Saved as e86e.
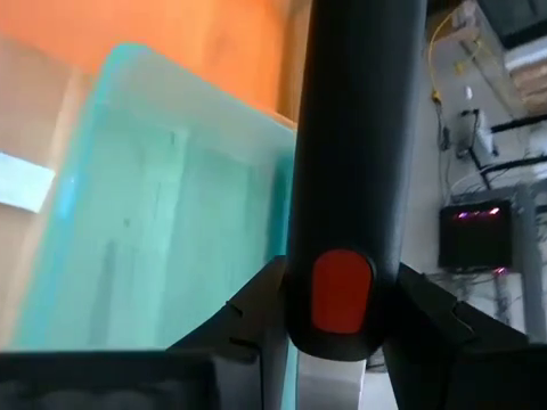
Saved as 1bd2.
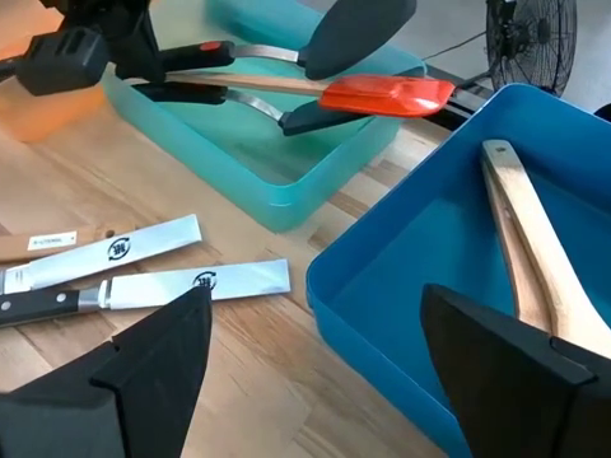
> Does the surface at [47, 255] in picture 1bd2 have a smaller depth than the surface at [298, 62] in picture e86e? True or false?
true
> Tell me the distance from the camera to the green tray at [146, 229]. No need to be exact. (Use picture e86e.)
0.27 meters
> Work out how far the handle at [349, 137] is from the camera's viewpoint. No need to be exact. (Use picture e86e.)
0.07 meters
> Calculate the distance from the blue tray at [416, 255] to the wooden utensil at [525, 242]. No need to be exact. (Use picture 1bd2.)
0.08 meters
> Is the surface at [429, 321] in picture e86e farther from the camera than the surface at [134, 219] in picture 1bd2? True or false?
false
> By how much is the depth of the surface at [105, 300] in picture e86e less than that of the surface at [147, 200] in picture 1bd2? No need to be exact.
0.10 meters
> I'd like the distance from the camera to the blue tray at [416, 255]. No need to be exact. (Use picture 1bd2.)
0.32 meters
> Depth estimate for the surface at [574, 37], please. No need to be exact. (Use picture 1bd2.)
1.22 meters
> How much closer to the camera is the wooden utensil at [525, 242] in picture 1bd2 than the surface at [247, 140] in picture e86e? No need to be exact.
0.07 meters
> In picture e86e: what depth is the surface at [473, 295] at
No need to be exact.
2.61 meters
